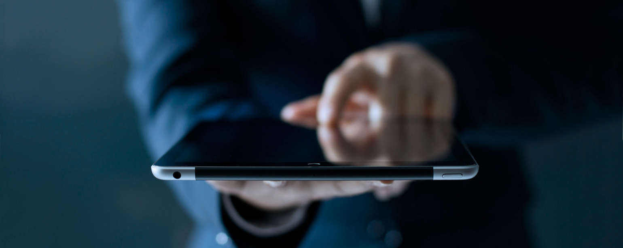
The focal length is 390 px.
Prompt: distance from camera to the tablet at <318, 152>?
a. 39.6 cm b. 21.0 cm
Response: b

